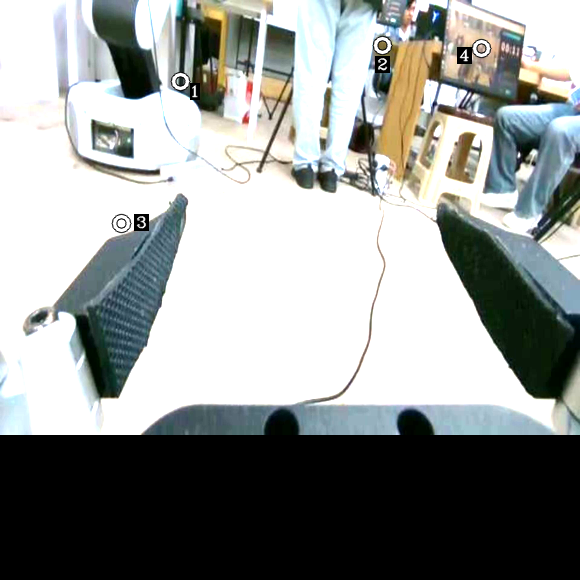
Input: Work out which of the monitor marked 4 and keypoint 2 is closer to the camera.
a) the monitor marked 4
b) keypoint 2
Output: a) the monitor marked 4
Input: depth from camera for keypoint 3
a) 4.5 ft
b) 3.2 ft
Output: b) 3.2 ft
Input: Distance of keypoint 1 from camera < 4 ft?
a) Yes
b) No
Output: b) No
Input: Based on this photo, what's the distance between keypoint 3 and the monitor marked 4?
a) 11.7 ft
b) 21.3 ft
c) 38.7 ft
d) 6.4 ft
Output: d) 6.4 ft
